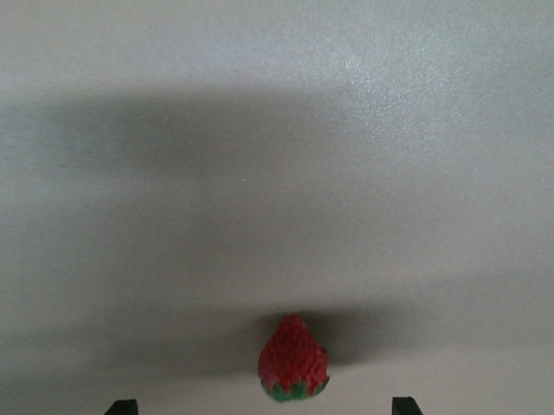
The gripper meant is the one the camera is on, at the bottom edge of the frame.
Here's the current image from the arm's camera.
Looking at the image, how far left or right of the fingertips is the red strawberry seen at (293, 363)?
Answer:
Right by 1.0 centimeters
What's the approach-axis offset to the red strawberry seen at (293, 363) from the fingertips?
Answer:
1.8 centimeters
